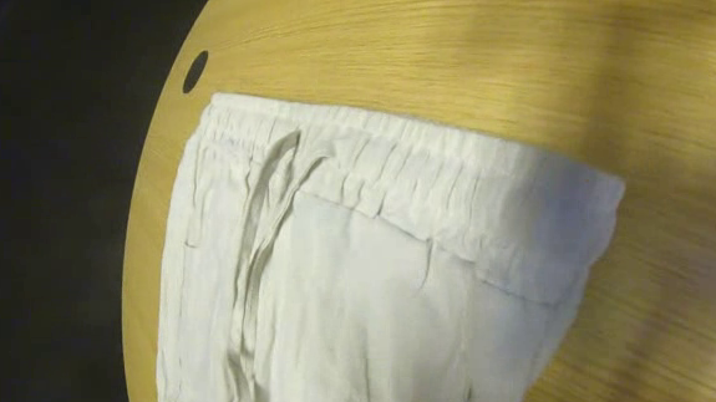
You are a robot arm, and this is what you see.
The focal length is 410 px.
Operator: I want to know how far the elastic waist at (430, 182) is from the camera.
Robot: around 0.141 metres
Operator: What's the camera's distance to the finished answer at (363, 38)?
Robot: This photo doesn't show any finished answer.
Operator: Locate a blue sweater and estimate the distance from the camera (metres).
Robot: No blue sweater in view, so I can't say.
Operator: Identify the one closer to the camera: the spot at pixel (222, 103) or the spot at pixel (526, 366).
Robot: the spot at pixel (526, 366)
